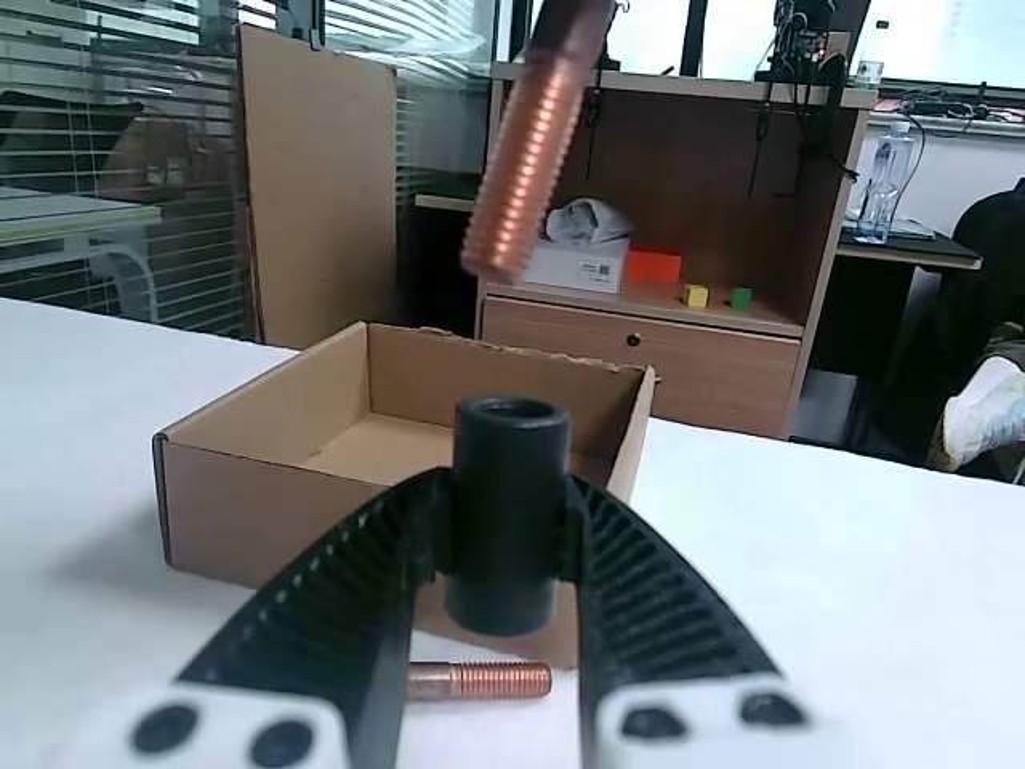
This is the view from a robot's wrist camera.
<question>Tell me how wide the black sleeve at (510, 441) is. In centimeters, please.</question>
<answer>Around 2.0 cm, I'd say.</answer>
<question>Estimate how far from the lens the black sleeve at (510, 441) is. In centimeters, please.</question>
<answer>Depth: 11.8 cm.</answer>
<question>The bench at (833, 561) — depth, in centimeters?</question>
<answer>The depth is 30.9 cm.</answer>
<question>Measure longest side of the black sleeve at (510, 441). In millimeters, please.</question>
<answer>close to 42 mm</answer>
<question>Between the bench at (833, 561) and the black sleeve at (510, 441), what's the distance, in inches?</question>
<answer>About 9.5 in.</answer>
